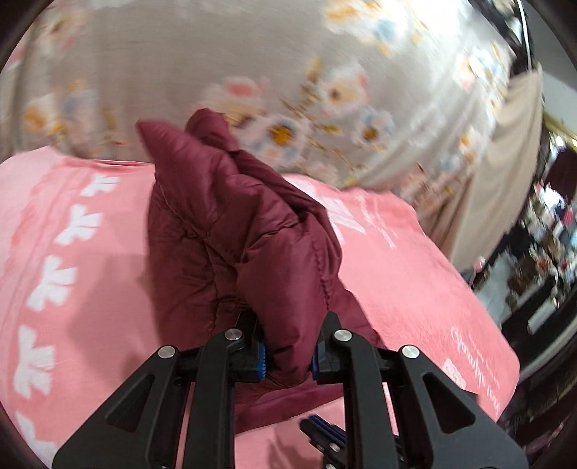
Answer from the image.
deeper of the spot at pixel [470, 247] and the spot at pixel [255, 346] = spot at pixel [470, 247]
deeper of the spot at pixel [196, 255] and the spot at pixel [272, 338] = spot at pixel [196, 255]
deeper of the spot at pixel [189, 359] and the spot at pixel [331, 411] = spot at pixel [331, 411]
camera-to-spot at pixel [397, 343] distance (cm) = 34
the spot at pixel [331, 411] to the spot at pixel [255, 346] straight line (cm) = 25
